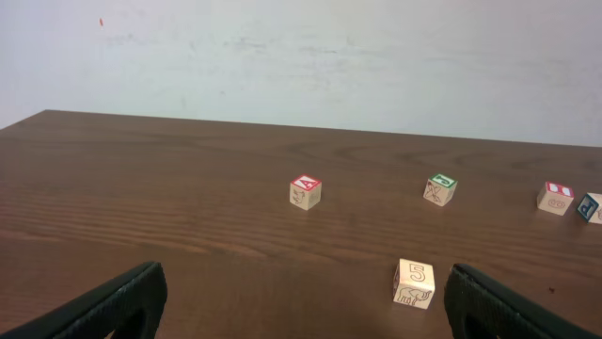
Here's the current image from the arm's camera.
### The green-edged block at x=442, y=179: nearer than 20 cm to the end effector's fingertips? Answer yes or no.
No.

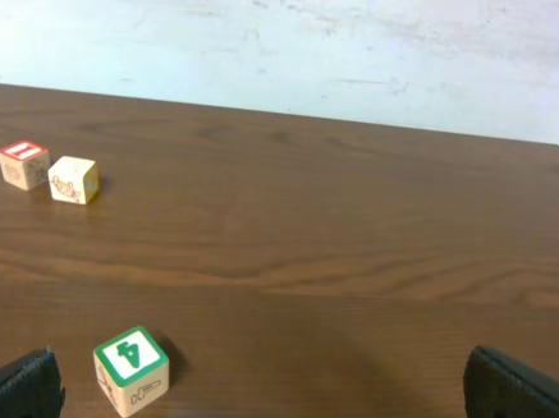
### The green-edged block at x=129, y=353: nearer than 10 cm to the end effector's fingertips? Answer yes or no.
No.

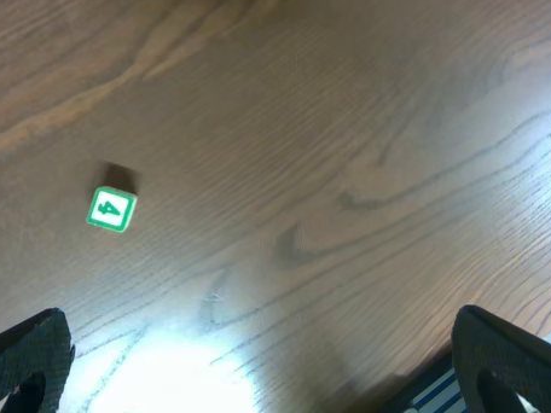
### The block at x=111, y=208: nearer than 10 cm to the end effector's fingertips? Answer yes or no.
No.

